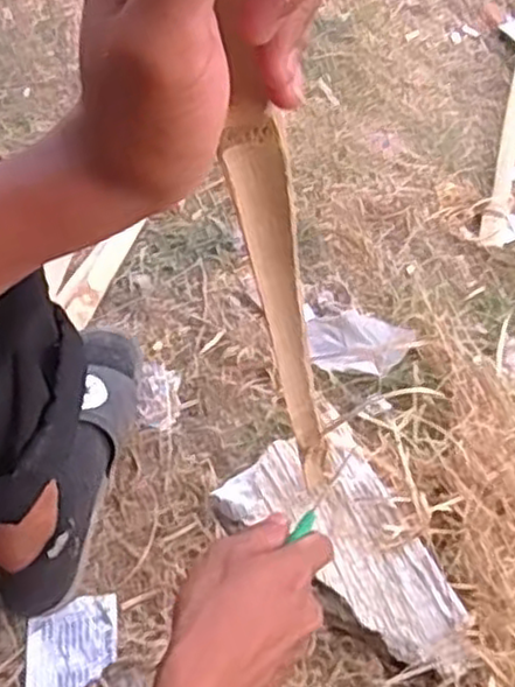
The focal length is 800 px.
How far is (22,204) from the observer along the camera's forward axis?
23.1 cm

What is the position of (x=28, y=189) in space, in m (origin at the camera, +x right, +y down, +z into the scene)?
(-0.066, -0.045, 0.229)

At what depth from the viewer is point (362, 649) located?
2.282 ft

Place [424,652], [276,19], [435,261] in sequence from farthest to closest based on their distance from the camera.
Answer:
[435,261] → [424,652] → [276,19]

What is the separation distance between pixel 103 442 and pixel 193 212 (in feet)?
0.982

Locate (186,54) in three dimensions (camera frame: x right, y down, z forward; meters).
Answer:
(-0.017, -0.069, 0.185)

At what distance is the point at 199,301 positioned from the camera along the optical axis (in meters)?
0.839

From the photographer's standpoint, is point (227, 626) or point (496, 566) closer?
point (227, 626)

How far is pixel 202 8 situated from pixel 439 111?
873mm

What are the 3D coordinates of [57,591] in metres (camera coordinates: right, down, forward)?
(-0.155, 0.190, 0.655)

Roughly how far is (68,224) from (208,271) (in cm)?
62.4

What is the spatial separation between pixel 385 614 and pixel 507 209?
478mm

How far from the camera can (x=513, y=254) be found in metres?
0.894

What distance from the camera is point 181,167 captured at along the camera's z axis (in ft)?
0.706

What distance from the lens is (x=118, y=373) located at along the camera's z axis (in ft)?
2.468

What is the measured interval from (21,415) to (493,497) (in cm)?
41.1

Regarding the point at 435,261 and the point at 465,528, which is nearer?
the point at 465,528

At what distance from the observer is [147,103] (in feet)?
0.638

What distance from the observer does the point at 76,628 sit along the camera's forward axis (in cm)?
68.4

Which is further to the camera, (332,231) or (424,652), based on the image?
(332,231)

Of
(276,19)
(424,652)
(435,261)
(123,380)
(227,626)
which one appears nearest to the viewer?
(276,19)

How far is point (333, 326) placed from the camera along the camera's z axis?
32.92 inches

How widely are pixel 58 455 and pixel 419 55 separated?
774 mm
